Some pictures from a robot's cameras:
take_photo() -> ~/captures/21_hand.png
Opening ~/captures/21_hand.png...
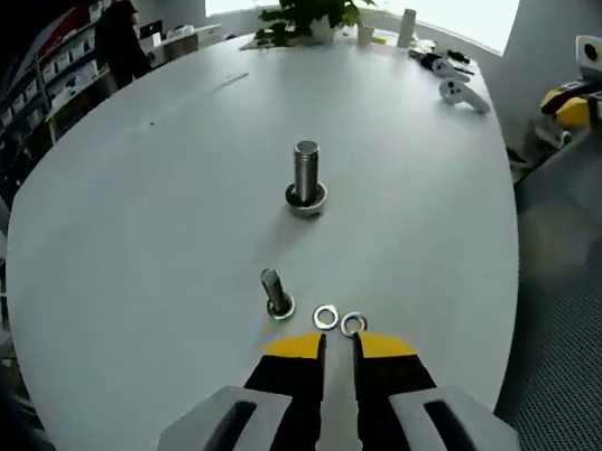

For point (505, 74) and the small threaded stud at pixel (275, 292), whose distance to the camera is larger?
Farther: point (505, 74)

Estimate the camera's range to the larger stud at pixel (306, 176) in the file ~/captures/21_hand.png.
I'd say 18.4 cm.

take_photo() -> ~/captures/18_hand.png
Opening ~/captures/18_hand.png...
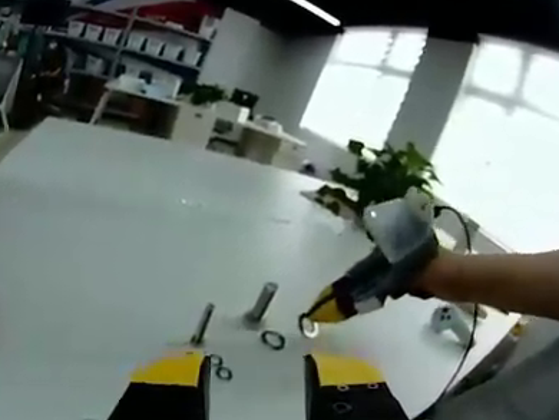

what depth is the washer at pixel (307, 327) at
I'd estimate 37.7 cm.

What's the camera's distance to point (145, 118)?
Looks like 452.7 cm.

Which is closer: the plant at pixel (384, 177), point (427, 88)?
The plant at pixel (384, 177) is the nearer one.

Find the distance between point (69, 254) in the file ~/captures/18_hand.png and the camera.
Looks like 34.6 cm.

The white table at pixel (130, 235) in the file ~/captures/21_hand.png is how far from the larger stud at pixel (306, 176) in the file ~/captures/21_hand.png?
About 20.0 cm, straight-line.

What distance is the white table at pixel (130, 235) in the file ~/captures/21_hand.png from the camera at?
It's 21.1 cm away.

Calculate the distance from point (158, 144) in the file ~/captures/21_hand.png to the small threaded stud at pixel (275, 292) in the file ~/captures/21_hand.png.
Approximately 32.5 cm.

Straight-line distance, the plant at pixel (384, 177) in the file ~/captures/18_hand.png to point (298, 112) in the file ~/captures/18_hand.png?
Approximately 400.6 cm.

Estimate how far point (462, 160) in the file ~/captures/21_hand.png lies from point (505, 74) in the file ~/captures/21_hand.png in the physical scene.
About 220.3 cm.

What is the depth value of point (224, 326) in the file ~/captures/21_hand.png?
Its depth is about 16.0 cm.

